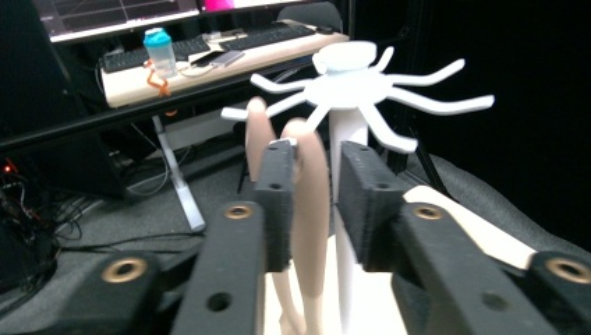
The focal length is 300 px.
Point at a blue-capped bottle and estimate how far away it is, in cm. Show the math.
Location: (156, 39)
Opposite edges: (149, 55), (172, 50)
Size in the image = √((172 − 149)² + (55 − 50)²) = 24 px
True size ≈ 8.0 cm
Depth = focal length × true size / size in the image = 300 × 8.0 / 24 = 100.0 cm
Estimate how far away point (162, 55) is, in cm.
105.7
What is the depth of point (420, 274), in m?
0.064
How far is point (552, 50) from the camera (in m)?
0.979
